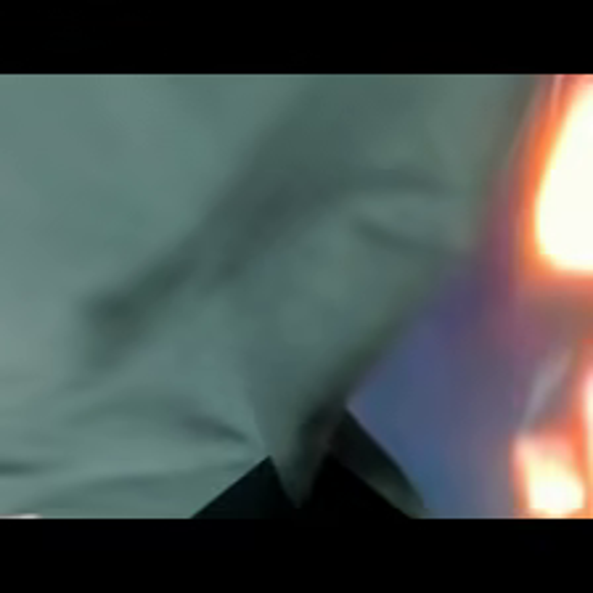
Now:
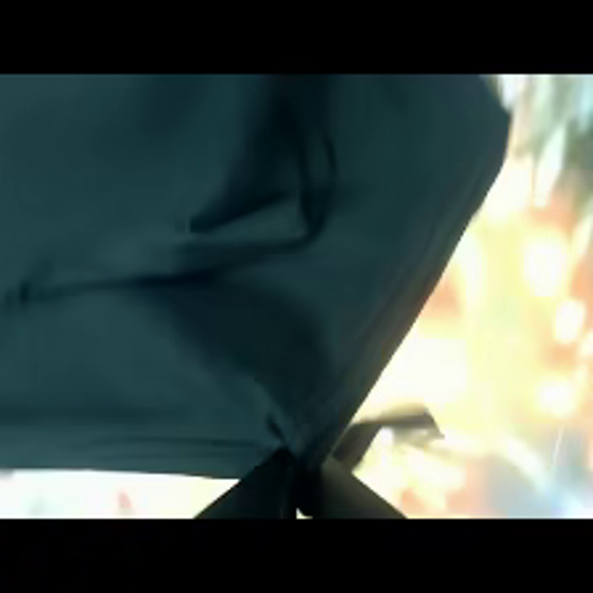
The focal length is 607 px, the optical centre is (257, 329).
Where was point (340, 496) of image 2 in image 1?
on the gripper
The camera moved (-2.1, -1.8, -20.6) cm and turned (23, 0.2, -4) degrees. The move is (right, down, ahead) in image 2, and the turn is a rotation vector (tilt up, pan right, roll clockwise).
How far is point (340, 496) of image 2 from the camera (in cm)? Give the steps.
Same point in image 1: it moves with the camera, so can't triangulate
Depth by eye ~ 12.7 cm
